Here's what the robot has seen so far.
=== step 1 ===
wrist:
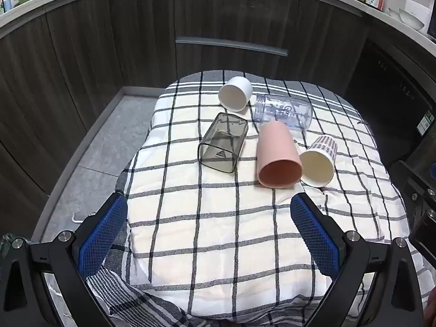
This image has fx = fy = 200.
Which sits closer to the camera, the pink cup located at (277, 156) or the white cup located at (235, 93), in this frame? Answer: pink cup
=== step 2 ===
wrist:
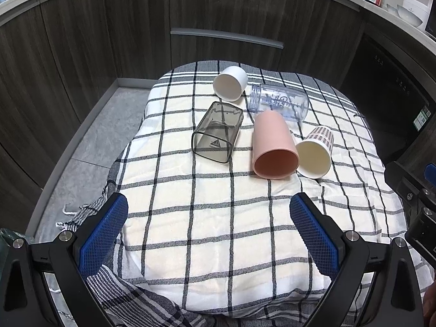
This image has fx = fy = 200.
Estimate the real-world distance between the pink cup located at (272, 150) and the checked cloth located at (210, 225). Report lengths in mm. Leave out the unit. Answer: 135
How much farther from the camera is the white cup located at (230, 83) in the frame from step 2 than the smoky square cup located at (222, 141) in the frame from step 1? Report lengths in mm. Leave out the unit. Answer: 98
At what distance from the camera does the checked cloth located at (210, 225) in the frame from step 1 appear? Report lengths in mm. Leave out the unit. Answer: 269
